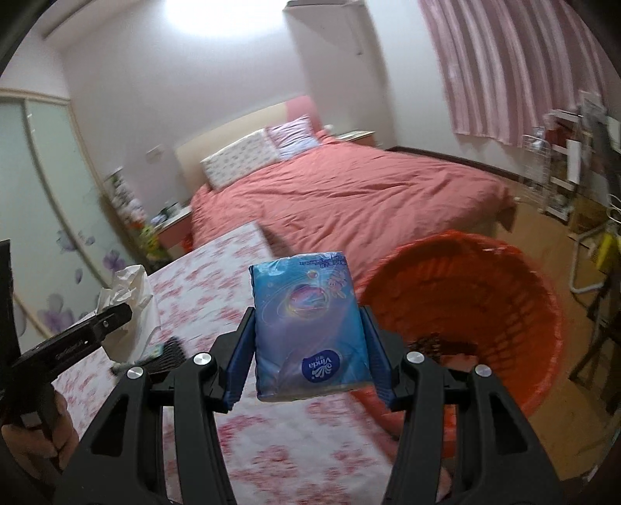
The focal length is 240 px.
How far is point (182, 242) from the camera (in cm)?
191.8
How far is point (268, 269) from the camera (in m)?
0.12
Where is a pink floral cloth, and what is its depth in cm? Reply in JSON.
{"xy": [307, 451], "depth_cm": 14.3}
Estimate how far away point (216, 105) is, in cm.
185.7
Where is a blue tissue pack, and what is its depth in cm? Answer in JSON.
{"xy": [311, 346], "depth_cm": 9.6}
